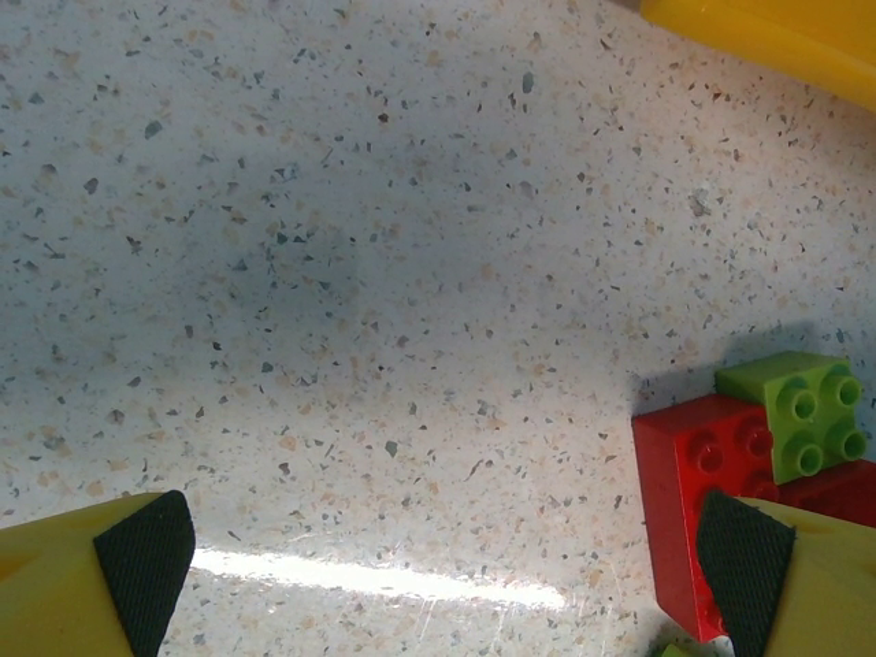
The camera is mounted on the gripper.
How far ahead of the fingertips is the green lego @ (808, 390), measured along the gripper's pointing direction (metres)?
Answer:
~0.058 m
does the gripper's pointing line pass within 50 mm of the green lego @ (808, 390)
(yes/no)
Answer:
No
